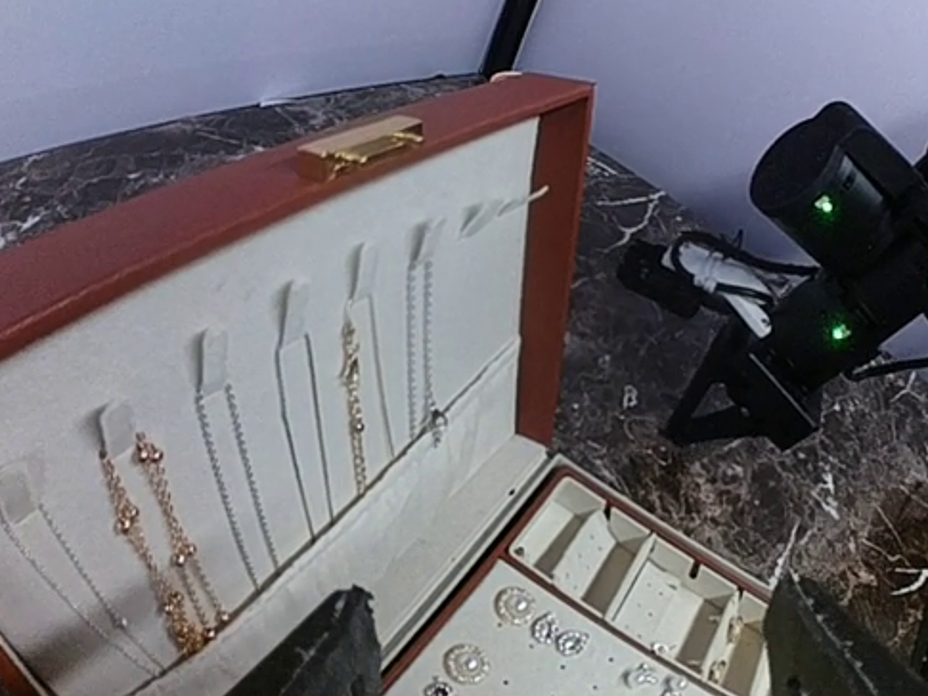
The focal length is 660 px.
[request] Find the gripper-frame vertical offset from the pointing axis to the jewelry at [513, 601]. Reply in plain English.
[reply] It's 12.1 centimetres down.
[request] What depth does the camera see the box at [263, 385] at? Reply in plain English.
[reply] 14.6 centimetres.
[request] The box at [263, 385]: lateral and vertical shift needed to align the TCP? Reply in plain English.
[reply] About 7.4 centimetres left and 0.3 centimetres up.
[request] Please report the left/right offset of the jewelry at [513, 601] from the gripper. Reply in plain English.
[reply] I'd say 2.1 centimetres left.
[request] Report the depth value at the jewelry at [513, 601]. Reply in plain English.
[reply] Somewhere near 23.1 centimetres.
